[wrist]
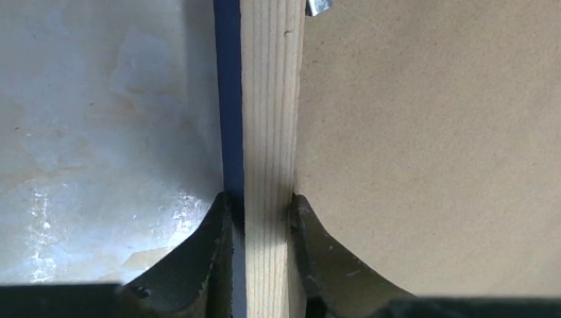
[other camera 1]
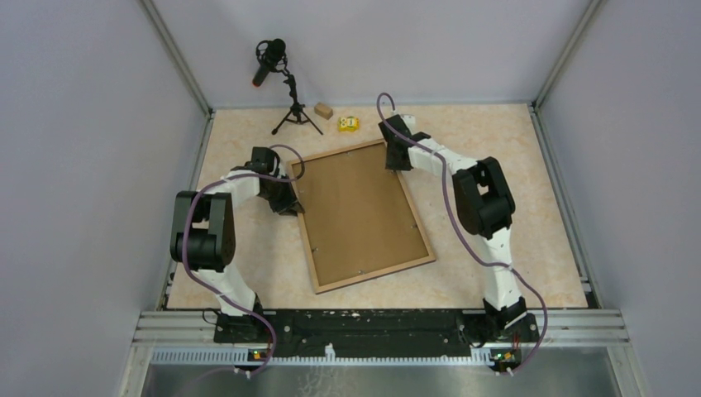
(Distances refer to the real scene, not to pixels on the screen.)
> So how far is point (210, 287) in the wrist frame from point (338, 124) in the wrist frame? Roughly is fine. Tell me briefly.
Best guess: 8 centimetres.
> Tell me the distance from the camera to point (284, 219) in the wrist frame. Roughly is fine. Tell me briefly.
It's about 15 centimetres away.
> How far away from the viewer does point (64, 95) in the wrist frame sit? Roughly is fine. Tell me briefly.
Its depth is about 11 centimetres.
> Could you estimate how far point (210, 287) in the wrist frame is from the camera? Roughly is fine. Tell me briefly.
I'd say 8 centimetres.
